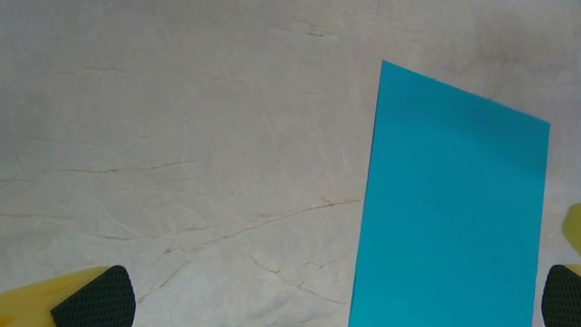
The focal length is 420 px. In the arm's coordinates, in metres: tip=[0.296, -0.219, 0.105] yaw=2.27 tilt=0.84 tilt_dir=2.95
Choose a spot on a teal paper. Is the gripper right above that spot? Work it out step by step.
Teal paper: at (442, 309)
Where the gripper would land: (185, 228)
Offset right in the picture ~ 0.157 m
Offset up in the picture ~ -0.071 m
Picture right, in the arm's axes = (cos(yaw), sin(yaw)) = (cos(2.27), sin(2.27)) = (-0.644, 0.765)
Picture up, in the arm's axes = (-sin(yaw), cos(yaw)) = (-0.765, -0.644)
Move = offset right * picture right + offset up * picture up = 0.157 * (-0.644, 0.765) + (-0.071) * (-0.765, -0.644) = (-0.047, 0.166) m
New position = tip + move = (0.296, -0.219) + (-0.047, 0.166) = (0.249, -0.053) m
Distance to move = sqrt((-0.047)**2 + 0.166**2) = 0.173 m
Lined up (within 0.02 m)? 0.173 >= 0.02, so no
